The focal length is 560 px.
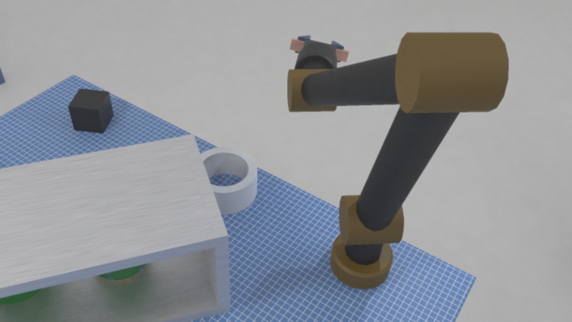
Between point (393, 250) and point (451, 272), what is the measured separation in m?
0.087

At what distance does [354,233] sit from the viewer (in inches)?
27.75

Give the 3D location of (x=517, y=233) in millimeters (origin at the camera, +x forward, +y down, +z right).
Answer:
(1996, 260, 830)

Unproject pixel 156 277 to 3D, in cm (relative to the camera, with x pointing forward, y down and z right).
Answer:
(75.4, 15.8, -17.6)

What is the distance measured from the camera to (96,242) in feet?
2.026

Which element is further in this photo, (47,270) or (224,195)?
(224,195)

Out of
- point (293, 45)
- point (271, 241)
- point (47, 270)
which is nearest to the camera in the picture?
point (47, 270)

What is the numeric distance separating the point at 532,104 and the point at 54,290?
238.4cm

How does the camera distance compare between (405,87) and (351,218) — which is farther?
(351,218)

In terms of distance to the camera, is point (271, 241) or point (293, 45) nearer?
point (271, 241)

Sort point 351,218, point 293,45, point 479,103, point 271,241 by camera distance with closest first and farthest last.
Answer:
point 479,103 < point 351,218 < point 271,241 < point 293,45

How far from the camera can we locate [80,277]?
59.9 cm

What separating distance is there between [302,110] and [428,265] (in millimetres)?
298

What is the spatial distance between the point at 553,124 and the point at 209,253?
220.2cm

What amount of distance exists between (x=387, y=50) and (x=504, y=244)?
1274mm

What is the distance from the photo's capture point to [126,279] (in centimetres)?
74.5

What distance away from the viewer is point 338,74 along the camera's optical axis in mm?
675

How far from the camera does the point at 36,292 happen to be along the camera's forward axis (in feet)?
2.379

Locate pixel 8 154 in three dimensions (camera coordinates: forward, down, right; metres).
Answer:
(0.936, -0.010, -0.467)

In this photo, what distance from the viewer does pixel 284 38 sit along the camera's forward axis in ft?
9.487

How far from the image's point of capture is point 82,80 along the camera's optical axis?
43.29 inches

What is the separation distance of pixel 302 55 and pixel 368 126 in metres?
1.506

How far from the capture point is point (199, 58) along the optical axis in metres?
2.716
